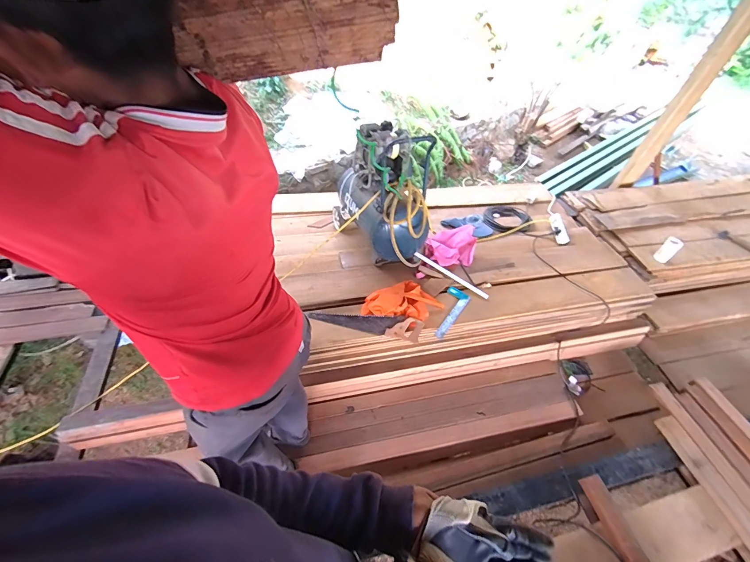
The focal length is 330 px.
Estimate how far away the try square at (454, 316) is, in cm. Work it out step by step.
Opposite edges: (465, 292), (435, 337)
Actual span ≈ 24.5 cm
Span in pixels = √((465 - 435)² + (337 - 292)²) = 54 px
Distance = focal length × actual span / span in pixels = 330 × 24.5 / 54 = 149.7 cm
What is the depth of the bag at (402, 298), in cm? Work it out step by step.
Opposite edges: (364, 299), (444, 307)
Actual span ≈ 36.0 cm
Span in pixels = √((444 - 364)² + (307 - 299)²) = 80 px
Distance = focal length × actual span / span in pixels = 330 × 36.0 / 80 = 148.5 cm
